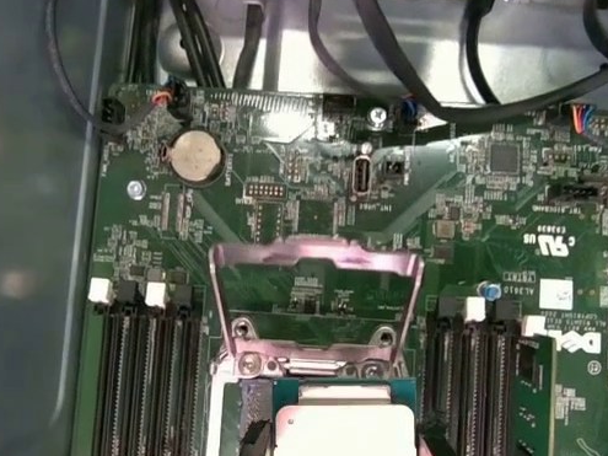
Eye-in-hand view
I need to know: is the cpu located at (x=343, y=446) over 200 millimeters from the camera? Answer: no
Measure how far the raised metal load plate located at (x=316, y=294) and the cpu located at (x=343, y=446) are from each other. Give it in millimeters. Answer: 62 millimeters
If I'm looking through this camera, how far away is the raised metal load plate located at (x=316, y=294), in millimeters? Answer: 192 millimeters
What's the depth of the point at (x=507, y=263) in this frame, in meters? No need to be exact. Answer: 0.19 meters
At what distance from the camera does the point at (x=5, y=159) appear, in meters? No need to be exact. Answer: 0.15 meters
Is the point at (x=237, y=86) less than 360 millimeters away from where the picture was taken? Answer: yes
